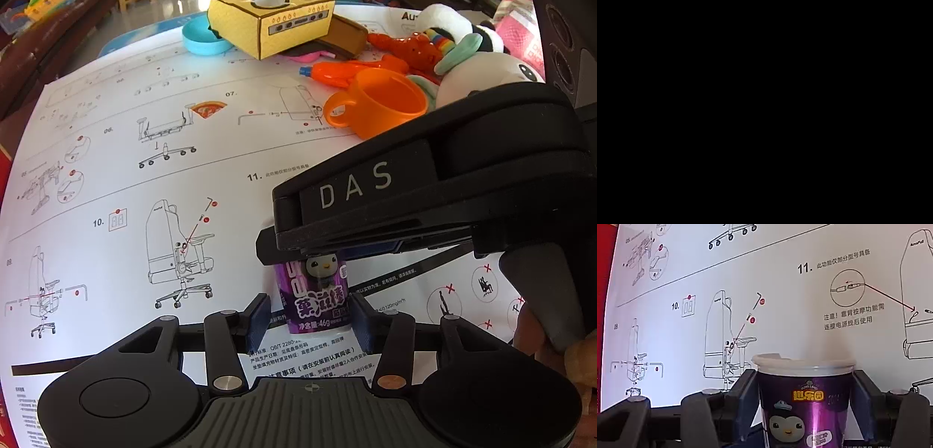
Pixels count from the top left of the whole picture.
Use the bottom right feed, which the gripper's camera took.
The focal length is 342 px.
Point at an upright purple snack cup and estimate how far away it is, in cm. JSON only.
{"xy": [803, 411], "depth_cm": 12.4}
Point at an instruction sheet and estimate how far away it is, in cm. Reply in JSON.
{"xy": [842, 228], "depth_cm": 19.7}
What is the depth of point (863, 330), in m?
0.174
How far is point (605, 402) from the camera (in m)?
0.330
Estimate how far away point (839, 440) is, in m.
0.132
